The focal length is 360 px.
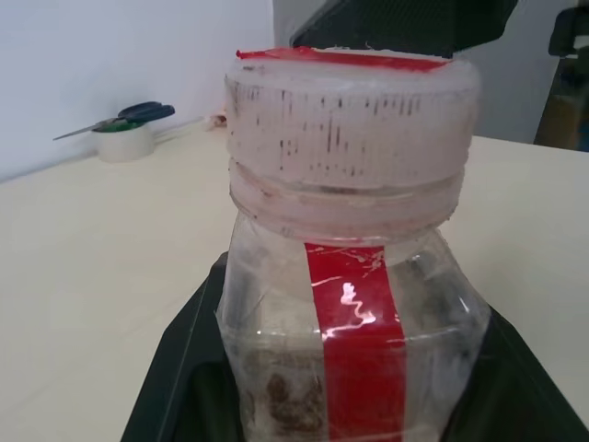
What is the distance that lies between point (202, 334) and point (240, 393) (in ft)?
0.039

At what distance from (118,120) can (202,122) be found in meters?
0.178

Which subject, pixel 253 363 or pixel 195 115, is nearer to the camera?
pixel 253 363

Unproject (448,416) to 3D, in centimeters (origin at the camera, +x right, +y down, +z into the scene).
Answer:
(2.8, 3.4, 6.4)

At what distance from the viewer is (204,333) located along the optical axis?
2.52 inches

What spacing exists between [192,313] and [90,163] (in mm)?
581

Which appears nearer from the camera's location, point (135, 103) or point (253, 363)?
point (253, 363)

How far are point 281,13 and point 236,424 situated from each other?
91.6cm

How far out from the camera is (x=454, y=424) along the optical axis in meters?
0.066

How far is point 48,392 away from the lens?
0.740 ft

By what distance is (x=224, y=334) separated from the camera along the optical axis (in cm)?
6.2

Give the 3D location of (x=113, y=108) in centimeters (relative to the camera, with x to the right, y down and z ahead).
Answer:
(-30.0, -19.6, 59.7)

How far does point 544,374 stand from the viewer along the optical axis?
0.063 metres

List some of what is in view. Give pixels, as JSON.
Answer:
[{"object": "red label strip", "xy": [355, 340]}]

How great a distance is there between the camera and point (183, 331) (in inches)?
2.62

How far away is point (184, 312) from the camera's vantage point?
0.071 metres

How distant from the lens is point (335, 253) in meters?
0.061
